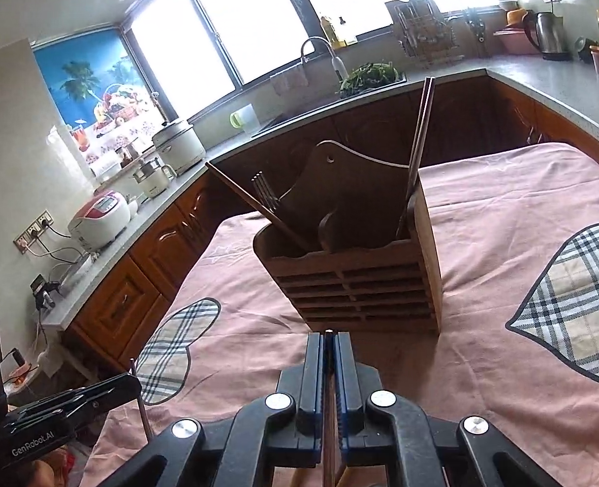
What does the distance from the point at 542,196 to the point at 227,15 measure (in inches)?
87.81

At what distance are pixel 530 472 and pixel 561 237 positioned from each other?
33.6cm

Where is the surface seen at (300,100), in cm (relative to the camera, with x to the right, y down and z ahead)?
(-0.7, -88.4, 173.3)

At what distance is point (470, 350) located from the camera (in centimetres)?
22.6

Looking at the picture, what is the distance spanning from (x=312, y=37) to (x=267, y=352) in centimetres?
163.7

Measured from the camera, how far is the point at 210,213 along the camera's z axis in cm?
151.2

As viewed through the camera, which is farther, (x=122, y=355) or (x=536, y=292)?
(x=122, y=355)

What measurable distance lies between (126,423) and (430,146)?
1.363 metres

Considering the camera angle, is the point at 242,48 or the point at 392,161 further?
the point at 242,48

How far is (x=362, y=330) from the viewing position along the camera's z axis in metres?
0.295

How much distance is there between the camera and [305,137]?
4.358 feet

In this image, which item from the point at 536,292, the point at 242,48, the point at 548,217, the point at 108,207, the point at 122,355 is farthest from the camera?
the point at 242,48

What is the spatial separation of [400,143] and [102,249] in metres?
1.414

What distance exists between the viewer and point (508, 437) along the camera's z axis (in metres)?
0.147

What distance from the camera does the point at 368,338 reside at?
0.956 ft

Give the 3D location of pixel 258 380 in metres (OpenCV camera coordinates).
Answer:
(-0.048, 0.150, 0.310)

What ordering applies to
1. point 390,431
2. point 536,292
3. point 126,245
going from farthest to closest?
point 126,245 > point 536,292 > point 390,431

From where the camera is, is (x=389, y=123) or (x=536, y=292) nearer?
(x=536, y=292)

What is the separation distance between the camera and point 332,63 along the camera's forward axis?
57.09 inches

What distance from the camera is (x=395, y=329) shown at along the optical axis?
0.277 meters

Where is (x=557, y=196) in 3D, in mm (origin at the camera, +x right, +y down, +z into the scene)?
(349, -72, 299)

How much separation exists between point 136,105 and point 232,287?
216.7cm

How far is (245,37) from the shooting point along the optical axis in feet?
5.737
